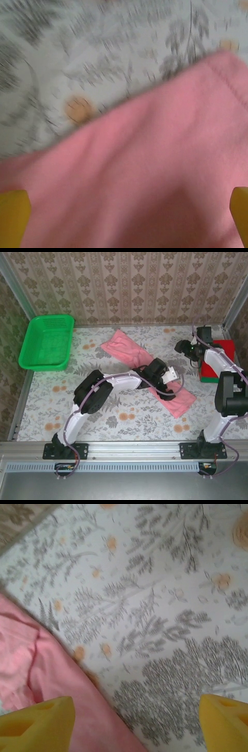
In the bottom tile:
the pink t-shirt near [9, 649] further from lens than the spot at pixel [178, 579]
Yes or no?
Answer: yes
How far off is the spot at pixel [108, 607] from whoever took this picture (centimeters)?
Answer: 24.7 cm
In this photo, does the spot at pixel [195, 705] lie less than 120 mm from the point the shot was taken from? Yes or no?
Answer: no
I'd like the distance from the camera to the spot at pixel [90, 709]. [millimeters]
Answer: 249 mm
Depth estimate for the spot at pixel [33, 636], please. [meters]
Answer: 0.301 m
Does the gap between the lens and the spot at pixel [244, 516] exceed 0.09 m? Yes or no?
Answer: yes
